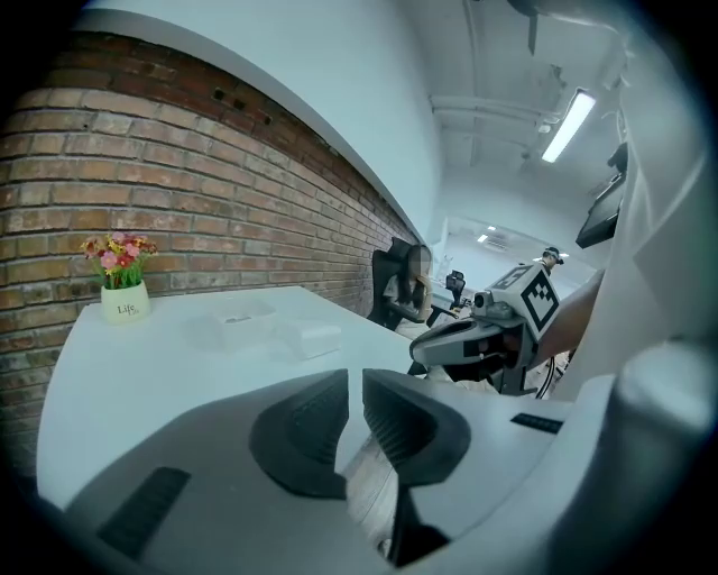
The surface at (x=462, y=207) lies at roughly 244.2cm from the camera.
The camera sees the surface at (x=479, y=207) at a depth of 231.3cm.
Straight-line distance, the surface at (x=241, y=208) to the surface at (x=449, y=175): 333.9cm.
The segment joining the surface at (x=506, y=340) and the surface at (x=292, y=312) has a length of 52.4cm.
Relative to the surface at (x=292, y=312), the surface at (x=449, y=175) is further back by 196.6cm.
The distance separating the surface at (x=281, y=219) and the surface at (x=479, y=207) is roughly 308.4cm.
